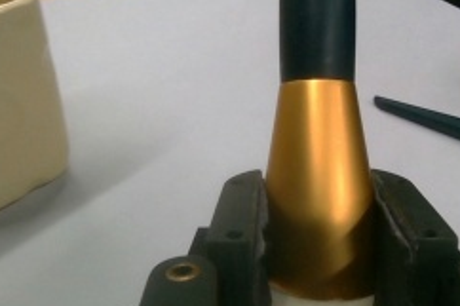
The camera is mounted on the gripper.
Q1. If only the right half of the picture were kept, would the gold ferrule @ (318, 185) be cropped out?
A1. no

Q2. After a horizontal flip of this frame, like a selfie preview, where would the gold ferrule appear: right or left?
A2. left

